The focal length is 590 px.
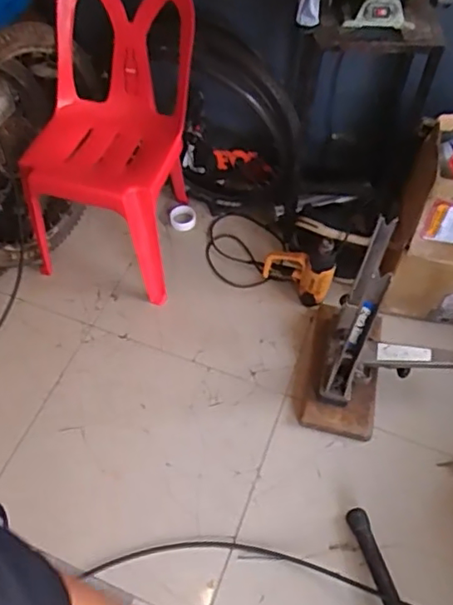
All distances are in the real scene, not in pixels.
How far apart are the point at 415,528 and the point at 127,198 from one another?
1.042 m

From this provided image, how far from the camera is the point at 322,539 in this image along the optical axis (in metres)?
1.384

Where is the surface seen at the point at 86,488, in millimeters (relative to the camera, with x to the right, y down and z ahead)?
(-343, 453, 1432)

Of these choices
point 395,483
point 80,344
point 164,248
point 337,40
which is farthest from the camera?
point 164,248

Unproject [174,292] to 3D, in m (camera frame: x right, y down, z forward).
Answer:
(-0.163, -0.031, 1.798)

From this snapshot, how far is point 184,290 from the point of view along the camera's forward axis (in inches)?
70.58

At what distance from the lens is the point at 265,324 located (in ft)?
5.634

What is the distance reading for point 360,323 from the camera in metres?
1.321

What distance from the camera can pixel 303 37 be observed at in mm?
1378

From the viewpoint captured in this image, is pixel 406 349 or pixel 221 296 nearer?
pixel 406 349

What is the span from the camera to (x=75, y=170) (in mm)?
1547

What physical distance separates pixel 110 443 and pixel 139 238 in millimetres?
538

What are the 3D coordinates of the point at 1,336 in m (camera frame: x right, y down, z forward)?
(-0.646, 0.098, 1.643)

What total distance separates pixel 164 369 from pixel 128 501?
362mm

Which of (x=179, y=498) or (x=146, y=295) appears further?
(x=146, y=295)

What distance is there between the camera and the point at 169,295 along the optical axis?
1787 millimetres

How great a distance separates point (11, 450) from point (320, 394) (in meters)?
0.796

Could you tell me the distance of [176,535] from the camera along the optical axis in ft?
4.518

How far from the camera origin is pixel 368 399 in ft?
5.077

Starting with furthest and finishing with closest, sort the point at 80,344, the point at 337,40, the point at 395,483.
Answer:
1. the point at 80,344
2. the point at 395,483
3. the point at 337,40

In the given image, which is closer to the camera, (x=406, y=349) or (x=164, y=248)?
(x=406, y=349)

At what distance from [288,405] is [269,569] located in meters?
0.396

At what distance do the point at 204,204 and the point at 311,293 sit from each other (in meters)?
0.507
